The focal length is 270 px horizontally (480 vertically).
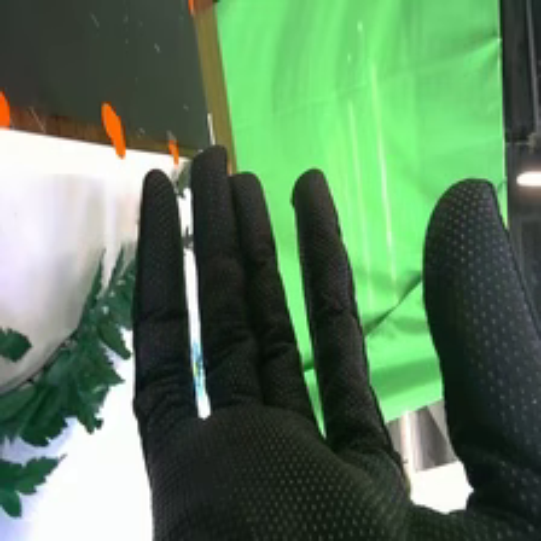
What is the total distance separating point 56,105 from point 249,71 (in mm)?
1223

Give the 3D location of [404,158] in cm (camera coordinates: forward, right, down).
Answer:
(119.9, 58.0, -27.5)

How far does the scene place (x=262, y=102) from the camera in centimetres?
128.3

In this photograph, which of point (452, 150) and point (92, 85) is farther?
point (452, 150)

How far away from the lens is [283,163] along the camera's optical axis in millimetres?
1296

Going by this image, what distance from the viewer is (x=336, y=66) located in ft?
3.99

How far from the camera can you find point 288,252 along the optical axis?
133.9 cm

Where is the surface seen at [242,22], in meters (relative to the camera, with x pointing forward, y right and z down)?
(1.259, -0.141, -0.642)

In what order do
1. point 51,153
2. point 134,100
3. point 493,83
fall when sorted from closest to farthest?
point 51,153, point 134,100, point 493,83

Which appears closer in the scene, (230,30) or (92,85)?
(92,85)

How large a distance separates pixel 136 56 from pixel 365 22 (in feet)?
3.87

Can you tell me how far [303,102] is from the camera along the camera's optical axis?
125.9 centimetres

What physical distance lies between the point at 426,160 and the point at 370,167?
0.766 ft

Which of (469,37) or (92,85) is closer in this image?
(92,85)

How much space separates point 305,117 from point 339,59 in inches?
7.94

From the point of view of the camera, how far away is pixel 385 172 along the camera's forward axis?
4.004 ft

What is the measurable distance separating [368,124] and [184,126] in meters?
1.09

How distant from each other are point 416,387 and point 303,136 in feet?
2.73

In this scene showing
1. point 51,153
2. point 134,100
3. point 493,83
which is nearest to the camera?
point 51,153

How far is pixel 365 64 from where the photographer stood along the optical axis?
1.19m

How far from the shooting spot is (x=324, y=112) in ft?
4.07

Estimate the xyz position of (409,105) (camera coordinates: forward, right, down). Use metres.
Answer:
(1.172, 0.589, -0.398)

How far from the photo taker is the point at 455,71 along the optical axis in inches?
44.18
